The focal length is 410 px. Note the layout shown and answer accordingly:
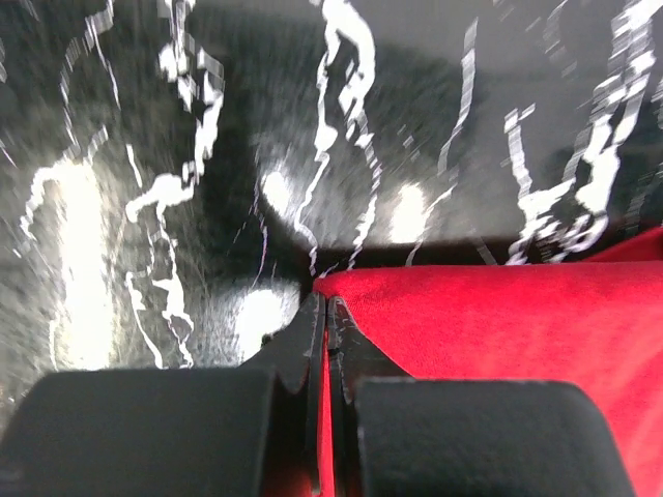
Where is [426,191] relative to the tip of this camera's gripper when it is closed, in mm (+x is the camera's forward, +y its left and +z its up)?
(14, -40, 44)

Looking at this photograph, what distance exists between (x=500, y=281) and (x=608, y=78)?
0.10 meters

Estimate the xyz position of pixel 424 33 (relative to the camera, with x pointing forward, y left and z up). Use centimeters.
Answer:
(14.0, -3.2, 7.7)

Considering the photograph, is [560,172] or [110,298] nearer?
[110,298]

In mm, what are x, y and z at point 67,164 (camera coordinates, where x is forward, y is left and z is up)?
(121, 80, 27)

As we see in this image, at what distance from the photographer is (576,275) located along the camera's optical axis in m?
0.18

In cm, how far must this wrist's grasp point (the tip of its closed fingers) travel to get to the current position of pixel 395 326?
2.8

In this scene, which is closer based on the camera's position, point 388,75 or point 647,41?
point 388,75

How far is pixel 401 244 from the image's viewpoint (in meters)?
0.17

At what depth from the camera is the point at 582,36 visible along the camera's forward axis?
16.1 cm

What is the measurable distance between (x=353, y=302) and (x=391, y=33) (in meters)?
0.10

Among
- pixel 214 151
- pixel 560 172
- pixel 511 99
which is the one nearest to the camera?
pixel 214 151

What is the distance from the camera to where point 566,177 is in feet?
0.61

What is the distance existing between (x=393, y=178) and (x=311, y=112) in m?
0.04

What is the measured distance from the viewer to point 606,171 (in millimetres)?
191

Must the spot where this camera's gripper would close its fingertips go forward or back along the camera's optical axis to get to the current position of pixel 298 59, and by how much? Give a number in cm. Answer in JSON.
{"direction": "back", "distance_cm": 1.9}

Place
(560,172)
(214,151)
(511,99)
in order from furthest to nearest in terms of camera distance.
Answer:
(560,172) > (511,99) > (214,151)

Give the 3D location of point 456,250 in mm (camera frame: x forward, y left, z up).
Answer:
(180, -55, 1)

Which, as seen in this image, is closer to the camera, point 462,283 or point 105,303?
point 105,303

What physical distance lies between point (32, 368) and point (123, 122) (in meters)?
0.09

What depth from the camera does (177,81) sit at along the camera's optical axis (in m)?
0.12

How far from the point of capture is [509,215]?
18.2cm

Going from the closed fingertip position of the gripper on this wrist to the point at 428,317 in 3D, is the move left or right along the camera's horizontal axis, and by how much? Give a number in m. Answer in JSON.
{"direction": "right", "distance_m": 0.039}

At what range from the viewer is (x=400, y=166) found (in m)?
0.16

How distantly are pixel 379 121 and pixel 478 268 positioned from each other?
7.7 centimetres

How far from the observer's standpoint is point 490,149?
166mm

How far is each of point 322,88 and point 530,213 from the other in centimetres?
11.3
